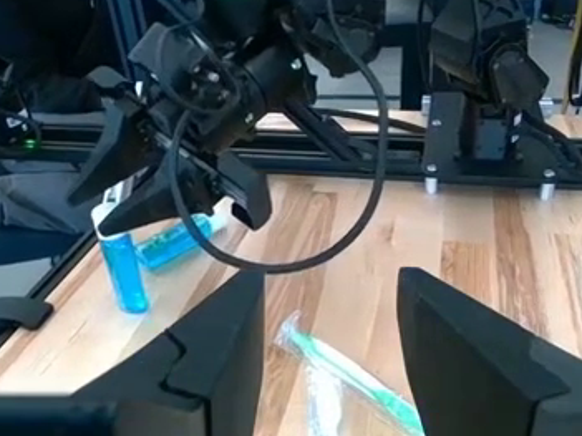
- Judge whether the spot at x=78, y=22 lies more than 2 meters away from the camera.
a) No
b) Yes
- a)
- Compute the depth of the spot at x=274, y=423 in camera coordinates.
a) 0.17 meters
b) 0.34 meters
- b)
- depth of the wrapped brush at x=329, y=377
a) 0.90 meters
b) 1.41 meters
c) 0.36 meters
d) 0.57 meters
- c)
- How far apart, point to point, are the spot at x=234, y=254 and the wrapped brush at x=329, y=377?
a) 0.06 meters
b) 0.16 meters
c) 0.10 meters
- b)
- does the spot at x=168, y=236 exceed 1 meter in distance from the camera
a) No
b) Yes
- a)
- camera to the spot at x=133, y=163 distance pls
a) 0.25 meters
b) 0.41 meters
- b)
